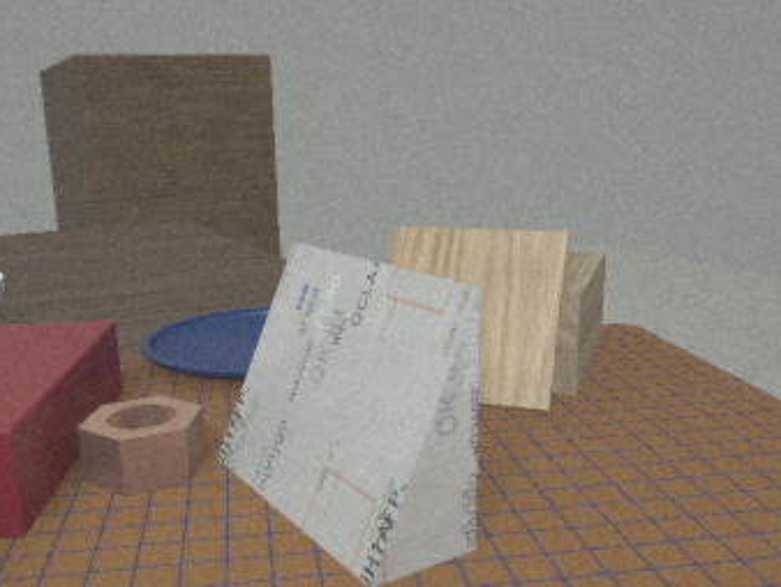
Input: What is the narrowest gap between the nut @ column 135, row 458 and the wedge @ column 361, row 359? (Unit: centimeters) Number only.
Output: 0.4
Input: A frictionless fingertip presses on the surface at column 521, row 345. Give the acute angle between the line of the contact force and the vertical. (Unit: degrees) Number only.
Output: 61
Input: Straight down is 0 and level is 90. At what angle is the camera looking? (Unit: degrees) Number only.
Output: 78
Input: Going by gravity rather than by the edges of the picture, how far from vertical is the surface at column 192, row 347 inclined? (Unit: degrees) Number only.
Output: 89
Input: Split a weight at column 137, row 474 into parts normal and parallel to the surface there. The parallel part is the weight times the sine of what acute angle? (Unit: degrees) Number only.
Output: 90
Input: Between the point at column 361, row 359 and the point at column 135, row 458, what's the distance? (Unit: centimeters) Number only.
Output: 8.6
